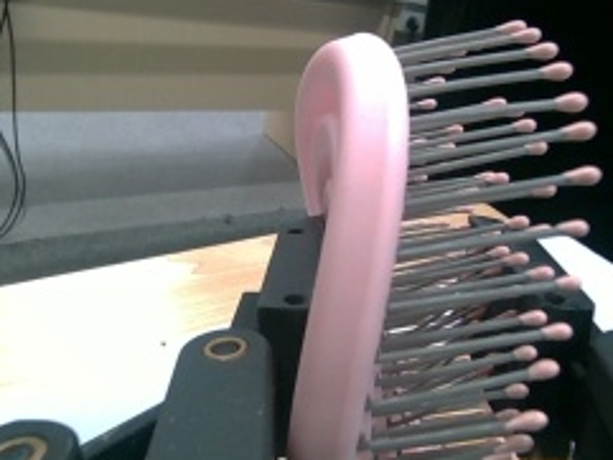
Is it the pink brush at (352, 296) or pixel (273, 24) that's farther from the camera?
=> I think pixel (273, 24).
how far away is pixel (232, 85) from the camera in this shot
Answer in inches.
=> Its depth is about 61.8 inches.
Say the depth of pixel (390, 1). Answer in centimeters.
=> 168.0 centimeters or so.
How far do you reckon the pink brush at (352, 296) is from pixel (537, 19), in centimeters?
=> Straight line: 131.2 centimeters.
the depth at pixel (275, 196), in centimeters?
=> 189.4 centimeters or so.
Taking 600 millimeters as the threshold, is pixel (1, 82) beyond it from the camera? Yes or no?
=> yes
